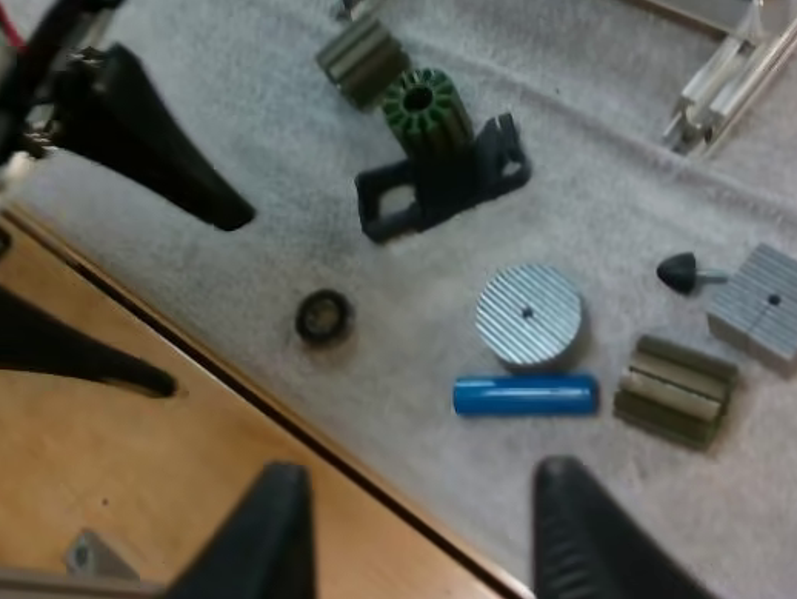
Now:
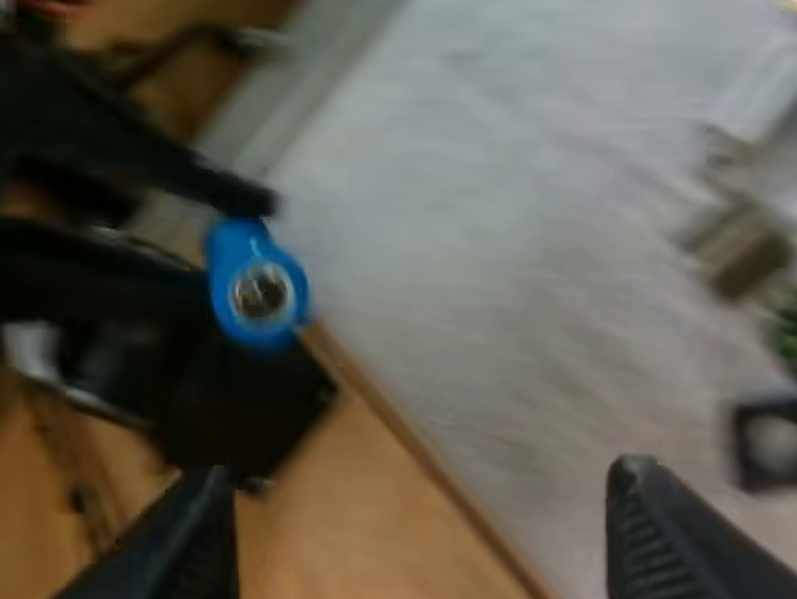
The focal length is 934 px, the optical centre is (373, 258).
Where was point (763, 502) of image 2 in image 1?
[386, 248]
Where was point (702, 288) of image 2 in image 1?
[337, 101]
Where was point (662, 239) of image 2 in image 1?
[306, 66]
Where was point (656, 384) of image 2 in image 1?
[305, 179]
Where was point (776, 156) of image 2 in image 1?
out of view
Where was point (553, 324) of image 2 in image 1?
[217, 145]
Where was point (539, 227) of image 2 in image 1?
[201, 67]
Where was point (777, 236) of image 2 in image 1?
[392, 44]
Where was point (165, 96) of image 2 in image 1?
out of view
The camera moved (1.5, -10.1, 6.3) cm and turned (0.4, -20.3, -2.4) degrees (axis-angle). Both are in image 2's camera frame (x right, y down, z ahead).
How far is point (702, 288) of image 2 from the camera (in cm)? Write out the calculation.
In image 1: (337, 101)
Lens distortion: small
Without the rotation = (337, 101) rotated by (-0.4, 20.3, 2.4) degrees = (685, 106)
Parallax in y = 106 - 288 = -182 px
Pixels from centre = 106 - 258 = -152 px
Depth = (focal length * move down - pixels from centre * move ahead) / parallax = (934 * (-10.1) - (-152) * 6.3) / (-182) = (-9433.4 - (-957.6)) / (-182) = -8475.8 / (-182) = 46.6 cm
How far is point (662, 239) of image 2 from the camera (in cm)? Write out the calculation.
In image 1: (306, 66)
Lens distortion: small
Without the rotation = (306, 66) rotated by (-0.4, 20.3, 2.4) degrees = (653, 70)
Parallax in y = 70 - 239 = -169 px
Pixels from centre = 70 - 258 = -188 px
Depth = (focal length * move down - pixels from centre * move ahead) / parallax = (934 * (-10.1) - (-188) * 6.3) / (-169) = (-9433.4 - (-1184.4)) / (-169) = -8249 / (-169) = 48.8 cm
